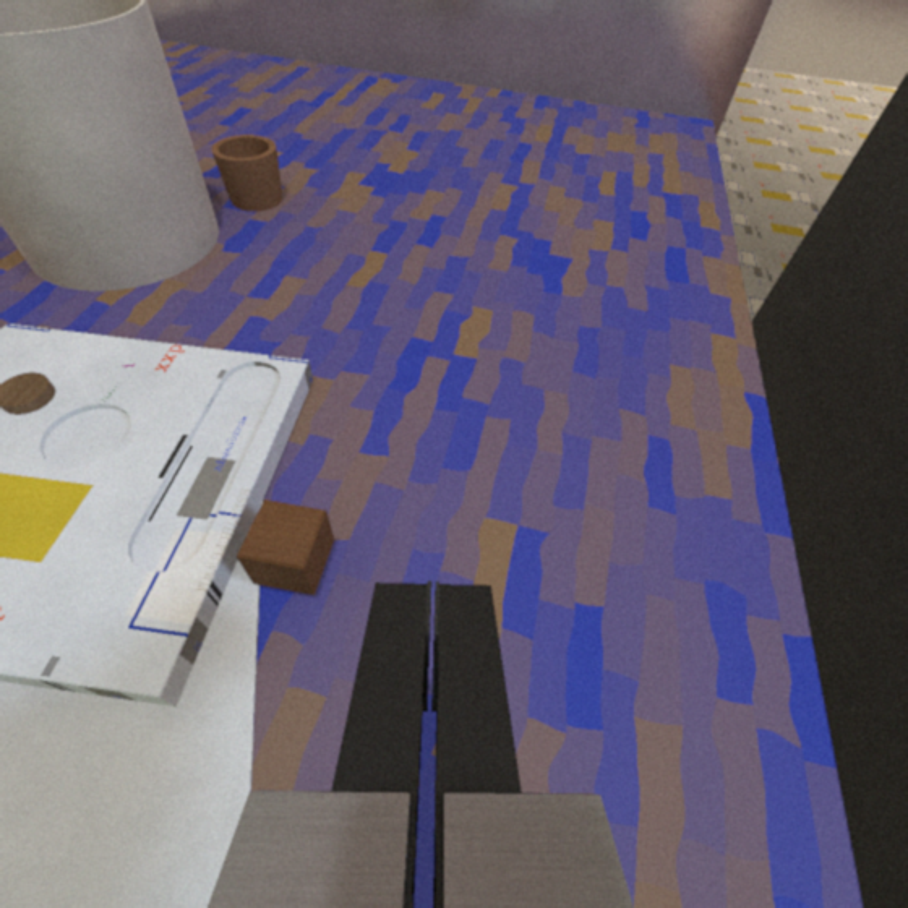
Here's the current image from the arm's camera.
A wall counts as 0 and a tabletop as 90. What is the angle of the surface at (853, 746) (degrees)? 0°.
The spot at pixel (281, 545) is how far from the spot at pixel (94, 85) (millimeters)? 264 mm.
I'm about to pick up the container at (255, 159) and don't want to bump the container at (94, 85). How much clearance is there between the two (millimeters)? 17 mm.
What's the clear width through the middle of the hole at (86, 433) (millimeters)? 39 mm.
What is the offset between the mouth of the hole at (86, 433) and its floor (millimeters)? 3 mm.
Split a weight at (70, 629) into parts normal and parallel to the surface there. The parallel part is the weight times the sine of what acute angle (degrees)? 0°.
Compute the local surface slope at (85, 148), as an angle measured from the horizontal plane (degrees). 90°.
